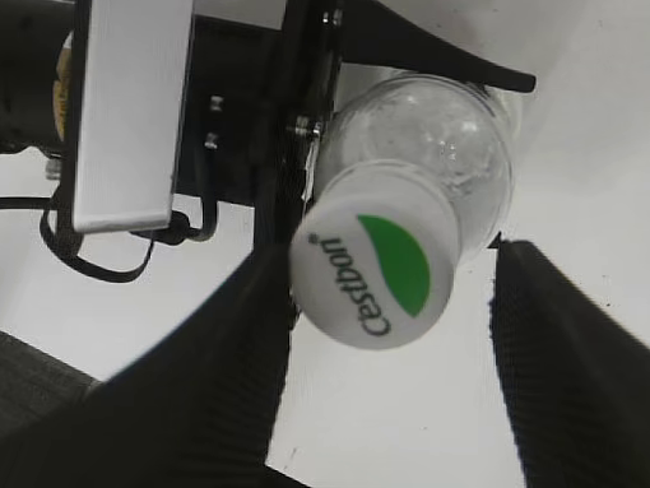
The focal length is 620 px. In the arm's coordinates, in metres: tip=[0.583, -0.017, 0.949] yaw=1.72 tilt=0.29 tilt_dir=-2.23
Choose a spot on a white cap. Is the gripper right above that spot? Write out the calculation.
White cap: at (374, 273)
Going straight down, the gripper lands at: (393, 289)
Error right in the image ≈ -0.002 m
Error up in the image ≈ 0.005 m
Image right, in the arm's axes = (cos(yaw), sin(yaw)) = (cos(1.72), sin(1.72)) = (-0.149, 0.989)
Image up, in the arm's axes = (-sin(yaw), cos(yaw)) = (-0.989, -0.149)
Move = error right × image right + error up × image up = -0.002 × (-0.149, 0.989) + 0.005 × (-0.989, -0.149) = (-0.005, -0.003) m
New position = tip + move = (0.583, -0.017) + (-0.005, -0.003) = (0.578, -0.020) m
Length of the move = √((-0.005)² + (-0.003)²) = 0.006 m
Lined up (within 0.02 m)? 0.006 < 0.02, so yes
